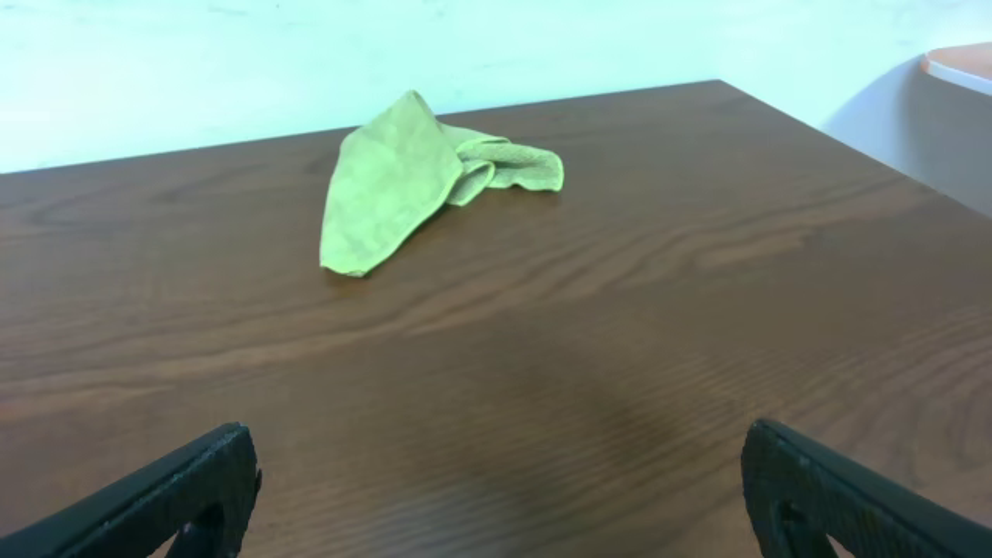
<question>depth of the green cloth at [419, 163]</question>
<answer>0.439 m.</answer>
<question>Would the gripper have to move left or right to meet the green cloth?</question>
<answer>Left.</answer>
